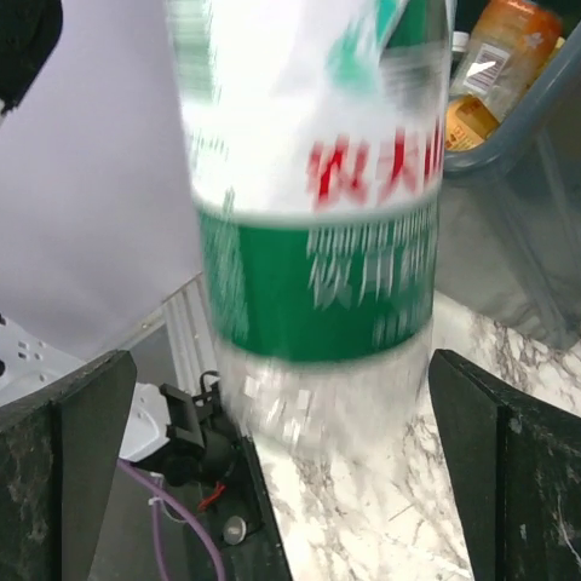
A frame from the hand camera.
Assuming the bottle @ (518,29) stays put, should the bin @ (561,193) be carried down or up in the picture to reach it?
Up
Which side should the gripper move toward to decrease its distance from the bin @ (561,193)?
Right
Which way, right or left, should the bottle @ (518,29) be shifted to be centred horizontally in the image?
Left
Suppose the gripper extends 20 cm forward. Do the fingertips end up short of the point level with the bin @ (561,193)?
No
